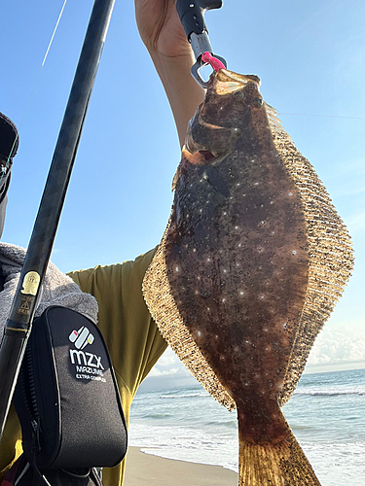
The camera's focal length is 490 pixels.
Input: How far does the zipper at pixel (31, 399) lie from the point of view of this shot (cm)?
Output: 57.5 cm.
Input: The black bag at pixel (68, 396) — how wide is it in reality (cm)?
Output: 12.1 cm.
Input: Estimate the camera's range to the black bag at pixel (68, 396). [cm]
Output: 56.0 cm.
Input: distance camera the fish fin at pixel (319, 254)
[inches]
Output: 19.9 in.
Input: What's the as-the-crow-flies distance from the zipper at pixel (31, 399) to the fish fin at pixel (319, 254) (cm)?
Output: 36.8 cm.
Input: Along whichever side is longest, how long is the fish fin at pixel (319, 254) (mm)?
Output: 301 mm.
